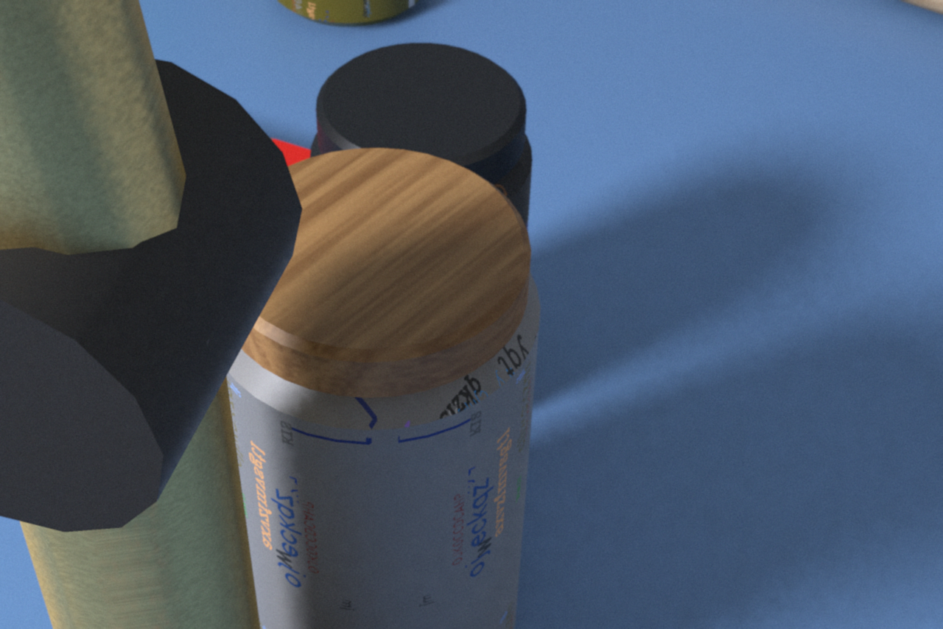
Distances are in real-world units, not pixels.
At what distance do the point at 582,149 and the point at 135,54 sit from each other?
39.9cm

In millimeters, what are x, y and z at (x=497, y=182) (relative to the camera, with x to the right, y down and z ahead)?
(8, -38, 424)

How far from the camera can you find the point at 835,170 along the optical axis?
59.2 centimetres

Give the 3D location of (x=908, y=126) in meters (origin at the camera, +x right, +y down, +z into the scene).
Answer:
(0.182, -0.078, 0.615)

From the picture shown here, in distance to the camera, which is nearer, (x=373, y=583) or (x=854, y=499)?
(x=373, y=583)

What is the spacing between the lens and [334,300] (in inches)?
12.57

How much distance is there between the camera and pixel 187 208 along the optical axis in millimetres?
233

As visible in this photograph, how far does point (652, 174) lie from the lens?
1.928ft

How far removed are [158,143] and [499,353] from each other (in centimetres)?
12.7

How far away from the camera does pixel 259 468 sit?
1.130 ft

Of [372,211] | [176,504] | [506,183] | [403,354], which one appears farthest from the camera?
[506,183]

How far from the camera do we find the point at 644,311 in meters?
0.532

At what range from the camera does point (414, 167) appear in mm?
352

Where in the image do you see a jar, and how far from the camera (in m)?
(390,401), 0.320 m

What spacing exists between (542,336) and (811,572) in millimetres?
127

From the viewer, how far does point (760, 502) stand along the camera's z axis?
471 mm

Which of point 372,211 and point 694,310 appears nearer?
point 372,211

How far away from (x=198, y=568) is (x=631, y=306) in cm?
28.3
